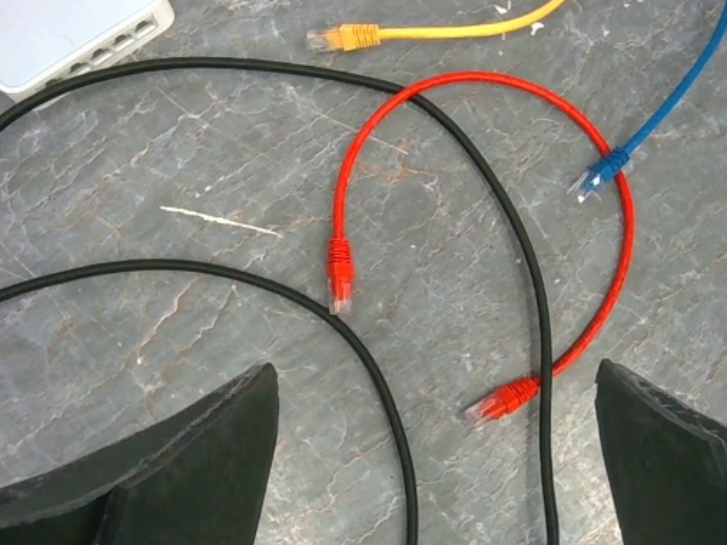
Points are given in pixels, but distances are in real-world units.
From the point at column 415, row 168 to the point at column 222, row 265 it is 12.5 cm.
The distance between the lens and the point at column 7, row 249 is 36.7 cm.
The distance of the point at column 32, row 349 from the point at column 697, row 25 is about 45.0 cm.
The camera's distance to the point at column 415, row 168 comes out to 37.4 cm.
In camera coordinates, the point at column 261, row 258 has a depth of 36.4 cm.
